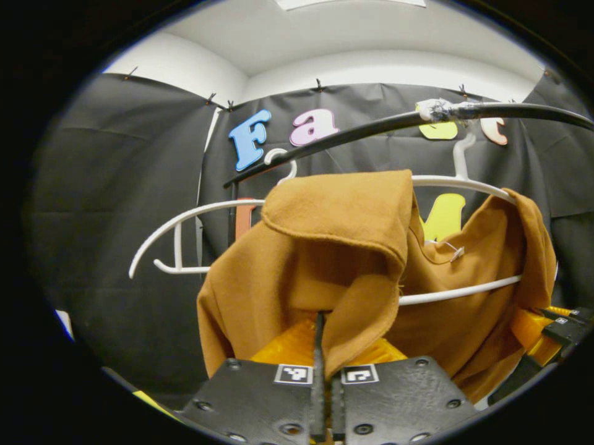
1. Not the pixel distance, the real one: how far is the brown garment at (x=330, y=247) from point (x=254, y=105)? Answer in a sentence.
Taking depth into account, the brown garment at (x=330, y=247) and point (x=254, y=105) are 1.159 m apart.
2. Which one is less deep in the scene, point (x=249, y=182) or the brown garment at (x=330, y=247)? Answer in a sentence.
Of the brown garment at (x=330, y=247) and point (x=249, y=182), the one nearer the lens is the brown garment at (x=330, y=247).
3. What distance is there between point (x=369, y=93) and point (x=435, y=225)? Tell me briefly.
The distance from point (x=369, y=93) to point (x=435, y=225) is 0.739 m.
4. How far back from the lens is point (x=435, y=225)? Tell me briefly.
The camera is separated from point (x=435, y=225) by 0.525 m.
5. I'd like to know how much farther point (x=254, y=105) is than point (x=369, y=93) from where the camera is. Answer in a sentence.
Point (x=254, y=105) sits deeper in the scene than point (x=369, y=93), by 0.236 m.
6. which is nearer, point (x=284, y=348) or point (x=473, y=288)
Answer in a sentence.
Comparing how far point (x=284, y=348) and point (x=473, y=288) are from the camera, the nearer is point (x=284, y=348).
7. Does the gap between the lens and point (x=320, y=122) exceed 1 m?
No
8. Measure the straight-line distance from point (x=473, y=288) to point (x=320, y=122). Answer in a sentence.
The actual distance between point (x=473, y=288) and point (x=320, y=122) is close to 0.876 m.
